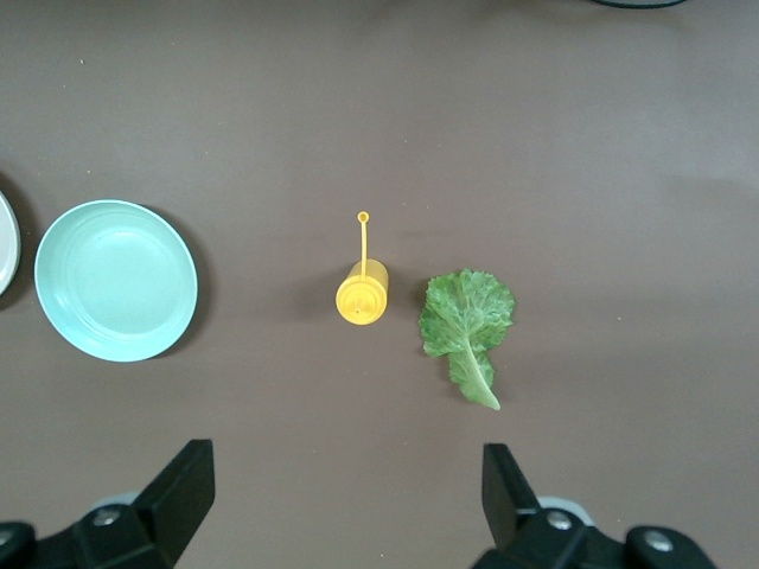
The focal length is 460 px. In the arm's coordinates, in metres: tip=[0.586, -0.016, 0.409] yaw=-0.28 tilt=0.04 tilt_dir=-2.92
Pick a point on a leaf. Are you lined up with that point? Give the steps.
Leaf: pixel (465, 319)
Going straight down, the gripper lands at: (376, 313)
Gap right in the image ≈ 0.102 m
Gap up in the image ≈ -0.033 m
Image right, in the arm's axes = (cos(yaw), sin(yaw)) = (cos(-0.28), sin(-0.28)) = (0.961, -0.276)
Image up, in the arm's axes = (-sin(yaw), cos(yaw)) = (0.276, 0.961)
Move = gap right × image right + gap up × image up = 0.102 × (0.961, -0.276) + (-0.033) × (0.276, 0.961) = (0.089, -0.060) m
New position = tip + move = (0.586, -0.016) + (0.089, -0.060) = (0.675, -0.076) m
Distance to move = √(0.089² + (-0.060)²) = 0.107 m
Lined up (within 0.02 m)? 0.107 ≥ 0.02, so no
